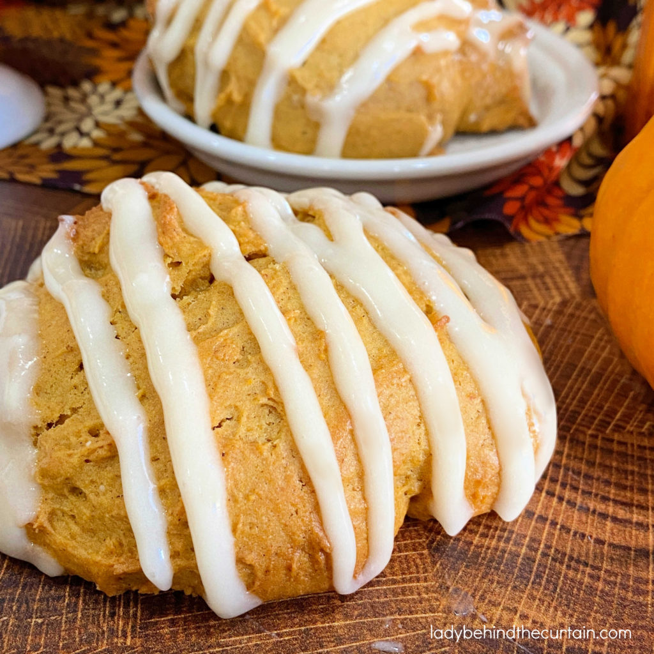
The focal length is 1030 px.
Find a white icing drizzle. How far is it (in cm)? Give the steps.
Position in the image: (176, 391)
Endpoints: (121, 182), (235, 614)
Size in pixels = √((235 − 121)² + (614 − 182)²) = 447 px
Physical size ≈ 6.5 cm
Distance from the camera = focal length × physical size / size in pixels = 1030 × 6.5 / 447 = 15.0 cm
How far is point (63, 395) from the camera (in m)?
0.15
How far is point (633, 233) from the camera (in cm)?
17.0
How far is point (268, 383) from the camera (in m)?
0.15
